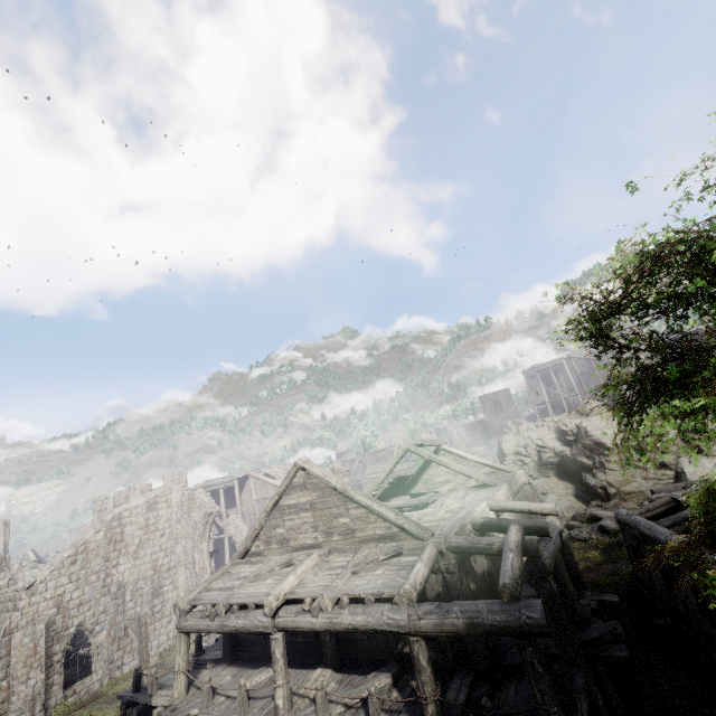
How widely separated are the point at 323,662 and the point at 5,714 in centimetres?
1963

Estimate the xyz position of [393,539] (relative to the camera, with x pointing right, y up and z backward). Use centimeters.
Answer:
(108, -555, -1093)

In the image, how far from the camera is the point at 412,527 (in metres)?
10.6

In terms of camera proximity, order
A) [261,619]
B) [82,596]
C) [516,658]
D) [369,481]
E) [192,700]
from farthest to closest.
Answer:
[369,481] > [82,596] > [192,700] > [261,619] > [516,658]

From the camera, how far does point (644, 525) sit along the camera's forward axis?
12711mm

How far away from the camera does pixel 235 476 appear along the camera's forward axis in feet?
129

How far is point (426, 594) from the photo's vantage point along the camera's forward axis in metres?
9.98

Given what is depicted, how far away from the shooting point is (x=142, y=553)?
83.1ft

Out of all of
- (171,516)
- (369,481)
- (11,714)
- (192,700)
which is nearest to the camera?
(192,700)

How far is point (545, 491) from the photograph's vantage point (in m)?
28.0

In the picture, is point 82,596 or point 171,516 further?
point 171,516

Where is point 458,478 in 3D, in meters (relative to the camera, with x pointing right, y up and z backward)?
(6.62, -7.95, -23.66)

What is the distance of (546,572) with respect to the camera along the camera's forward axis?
349 inches

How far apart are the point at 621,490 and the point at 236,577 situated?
2379 centimetres

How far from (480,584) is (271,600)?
610cm

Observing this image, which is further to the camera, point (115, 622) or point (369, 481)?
point (369, 481)

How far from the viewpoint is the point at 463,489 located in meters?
17.9

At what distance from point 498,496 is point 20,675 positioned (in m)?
25.7

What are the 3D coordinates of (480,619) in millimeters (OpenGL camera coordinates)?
(2478, -5285, -7242)

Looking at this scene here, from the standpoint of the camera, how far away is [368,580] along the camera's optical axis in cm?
955

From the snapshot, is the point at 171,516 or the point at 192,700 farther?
the point at 171,516

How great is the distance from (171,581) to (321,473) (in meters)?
22.2

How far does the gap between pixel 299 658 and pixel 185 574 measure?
66.2ft
